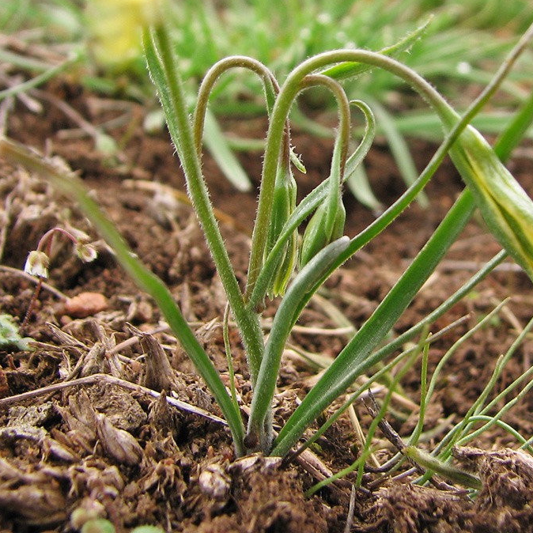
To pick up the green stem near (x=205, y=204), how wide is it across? Looks like 0.2 cm.
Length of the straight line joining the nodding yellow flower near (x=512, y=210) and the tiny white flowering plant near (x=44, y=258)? About 6.4 cm, straight-line.
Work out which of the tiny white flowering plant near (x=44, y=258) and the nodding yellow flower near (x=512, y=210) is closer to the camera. Closer: the nodding yellow flower
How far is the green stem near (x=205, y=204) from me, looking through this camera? 10.3 cm.
